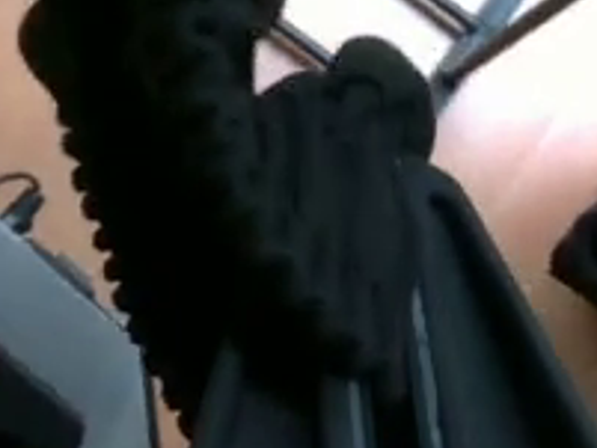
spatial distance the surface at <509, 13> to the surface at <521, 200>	0.25 m
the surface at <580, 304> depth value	1.34 m
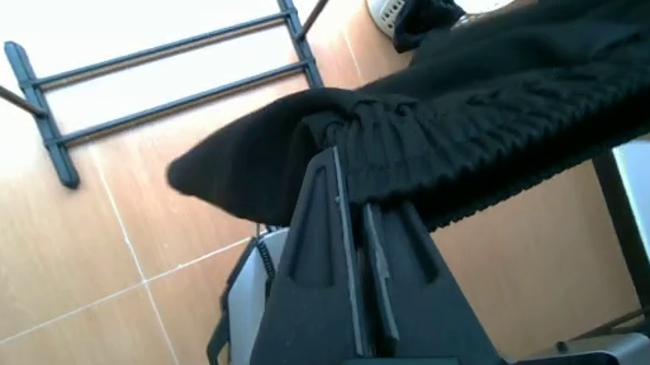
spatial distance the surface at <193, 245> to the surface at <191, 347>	0.29 m
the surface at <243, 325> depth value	0.96 m
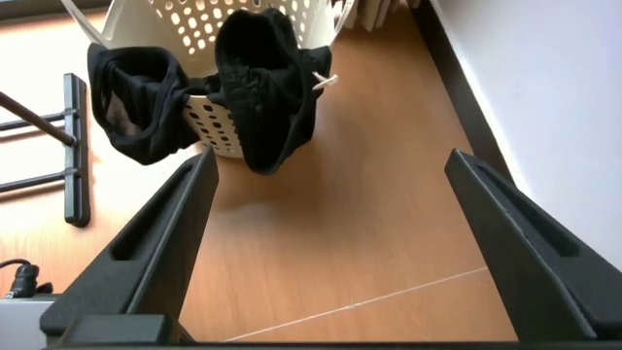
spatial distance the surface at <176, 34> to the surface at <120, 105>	0.30 m
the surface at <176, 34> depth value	0.70 m
